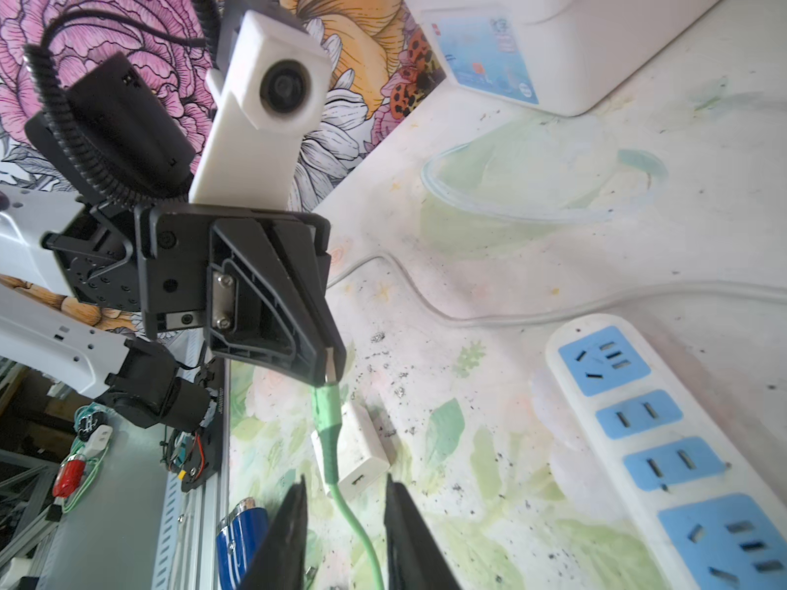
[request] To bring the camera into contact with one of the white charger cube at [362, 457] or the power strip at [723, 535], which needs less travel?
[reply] the power strip
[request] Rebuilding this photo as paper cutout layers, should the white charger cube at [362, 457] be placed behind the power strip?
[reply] yes
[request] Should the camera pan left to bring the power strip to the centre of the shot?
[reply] no
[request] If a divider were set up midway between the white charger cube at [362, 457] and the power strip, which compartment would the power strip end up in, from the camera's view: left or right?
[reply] right
